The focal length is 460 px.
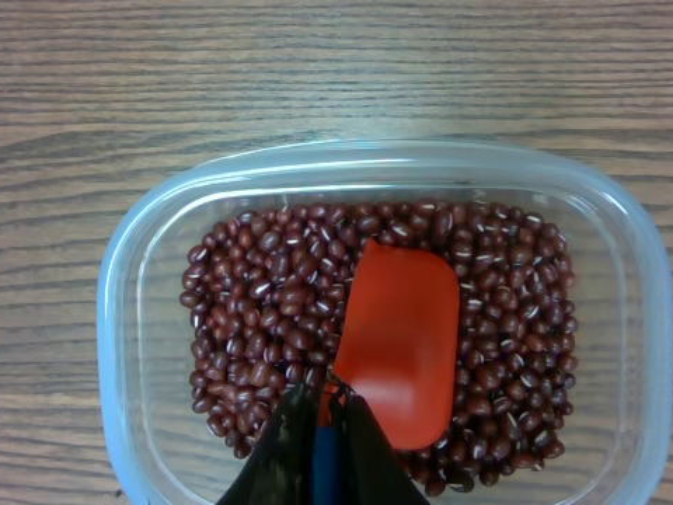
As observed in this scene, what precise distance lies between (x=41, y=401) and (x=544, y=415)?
212mm

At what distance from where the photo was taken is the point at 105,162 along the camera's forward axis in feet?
0.65

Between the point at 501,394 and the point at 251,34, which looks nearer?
the point at 501,394

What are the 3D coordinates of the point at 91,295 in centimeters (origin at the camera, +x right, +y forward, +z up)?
(-10.9, 20.2, -1.9)

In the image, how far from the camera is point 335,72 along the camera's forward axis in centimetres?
19.1

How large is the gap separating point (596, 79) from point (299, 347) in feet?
0.53

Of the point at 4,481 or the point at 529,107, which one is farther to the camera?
the point at 4,481

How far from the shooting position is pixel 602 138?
0.19 meters

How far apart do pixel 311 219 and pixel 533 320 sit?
0.08m

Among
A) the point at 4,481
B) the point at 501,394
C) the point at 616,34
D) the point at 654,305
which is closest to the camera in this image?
the point at 654,305

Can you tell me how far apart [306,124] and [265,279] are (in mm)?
75

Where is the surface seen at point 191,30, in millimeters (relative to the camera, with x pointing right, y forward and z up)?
(-62, 194, 95)

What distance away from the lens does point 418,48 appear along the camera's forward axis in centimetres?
18.9

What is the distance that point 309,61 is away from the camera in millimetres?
192

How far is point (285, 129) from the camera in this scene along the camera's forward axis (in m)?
0.19

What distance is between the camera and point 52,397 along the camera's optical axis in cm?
20.6

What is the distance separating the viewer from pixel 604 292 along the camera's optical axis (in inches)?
7.48
